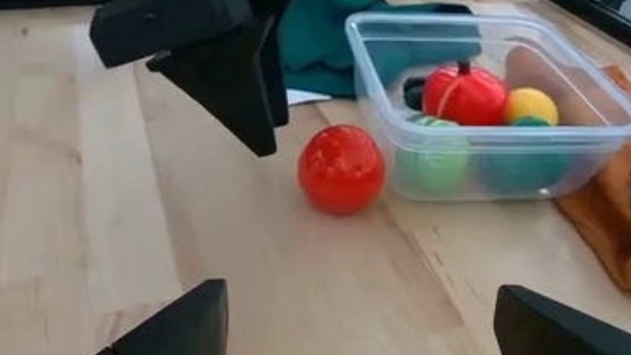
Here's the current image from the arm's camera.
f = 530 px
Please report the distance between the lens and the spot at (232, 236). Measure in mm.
318
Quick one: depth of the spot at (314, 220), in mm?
336
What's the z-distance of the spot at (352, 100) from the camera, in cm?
45.6
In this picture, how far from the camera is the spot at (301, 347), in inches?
10.3
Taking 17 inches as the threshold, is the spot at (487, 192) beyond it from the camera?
no
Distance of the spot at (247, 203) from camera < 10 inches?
no
